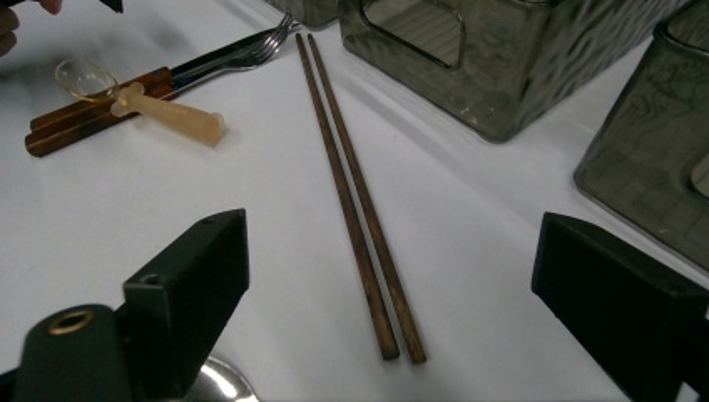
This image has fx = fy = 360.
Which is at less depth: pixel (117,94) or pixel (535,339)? pixel (535,339)
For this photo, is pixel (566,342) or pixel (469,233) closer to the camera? pixel (566,342)
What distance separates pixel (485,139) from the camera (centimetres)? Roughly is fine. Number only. 20
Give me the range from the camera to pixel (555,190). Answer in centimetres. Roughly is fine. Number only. 18
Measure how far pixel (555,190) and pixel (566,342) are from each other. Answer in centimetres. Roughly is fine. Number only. 7
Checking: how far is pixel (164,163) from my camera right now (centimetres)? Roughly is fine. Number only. 22
